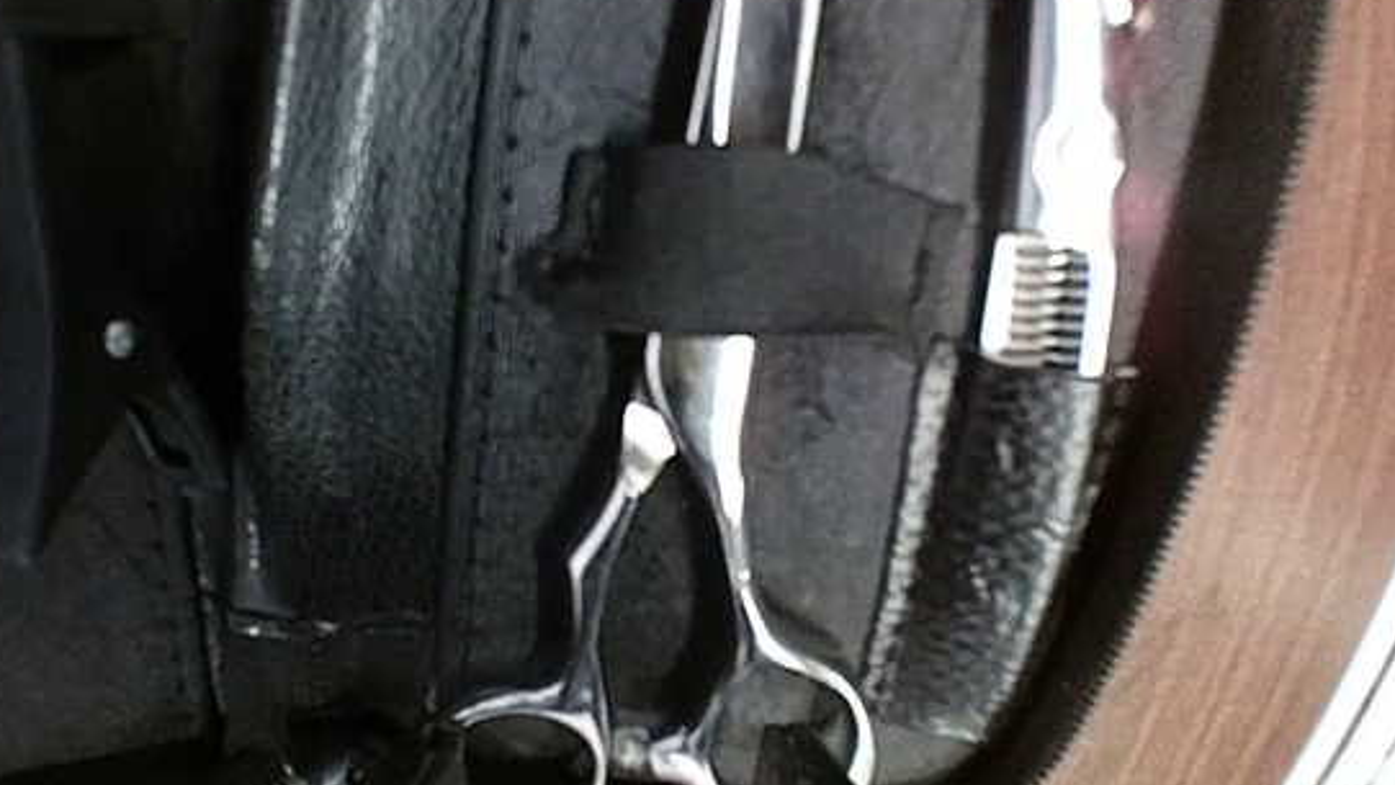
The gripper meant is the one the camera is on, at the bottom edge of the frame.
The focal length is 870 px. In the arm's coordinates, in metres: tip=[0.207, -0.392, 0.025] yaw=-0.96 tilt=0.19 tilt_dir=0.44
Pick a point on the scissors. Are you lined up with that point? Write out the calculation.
Scissors: pixel (691, 395)
Going straight down, the gripper lands at: (609, 734)
Gap right in the image ≈ 0.009 m
Gap up in the image ≈ 0.045 m
Image right, in the arm's axes = (cos(yaw), sin(yaw)) = (cos(-0.96), sin(-0.96)) = (0.574, -0.819)
Image up, in the arm's axes = (-sin(yaw), cos(yaw)) = (0.819, 0.574)
Move = gap right × image right + gap up × image up = 0.009 × (0.574, -0.819) + 0.045 × (0.819, 0.574) = (0.042, 0.018) m
Goal = tip + move = (0.207, -0.392) + (0.042, 0.018) = (0.249, -0.374) m
Length of the move = √(0.042² + 0.018²) = 0.046 m
Lined up (within 0.02 m)? 0.046 ≥ 0.02, so no
